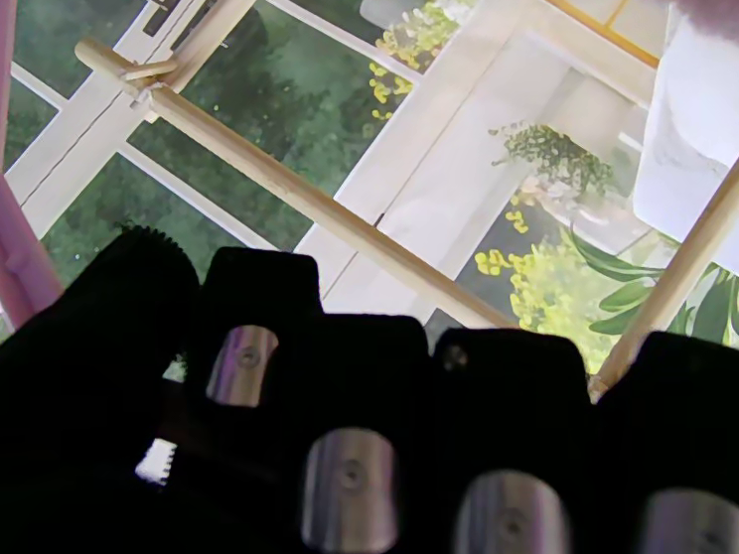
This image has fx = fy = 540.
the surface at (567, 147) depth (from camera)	51.7 centimetres
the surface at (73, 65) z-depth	53.5 centimetres
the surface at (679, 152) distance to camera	51.9 centimetres
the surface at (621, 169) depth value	51.7 centimetres
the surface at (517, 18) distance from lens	53.2 centimetres
